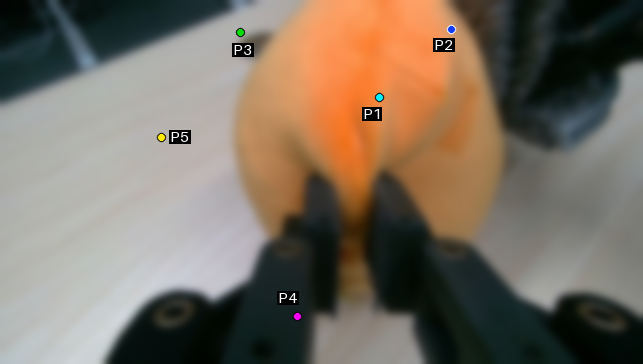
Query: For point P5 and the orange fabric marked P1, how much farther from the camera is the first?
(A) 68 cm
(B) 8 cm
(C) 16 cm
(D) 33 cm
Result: C
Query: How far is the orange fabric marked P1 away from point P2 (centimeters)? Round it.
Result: 3 cm
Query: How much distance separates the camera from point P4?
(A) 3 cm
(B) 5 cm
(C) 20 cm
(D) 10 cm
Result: B
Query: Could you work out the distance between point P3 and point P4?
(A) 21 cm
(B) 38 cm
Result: B
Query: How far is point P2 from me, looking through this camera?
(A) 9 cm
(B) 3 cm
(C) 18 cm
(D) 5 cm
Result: A
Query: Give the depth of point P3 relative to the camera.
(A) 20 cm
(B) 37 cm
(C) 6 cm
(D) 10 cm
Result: B
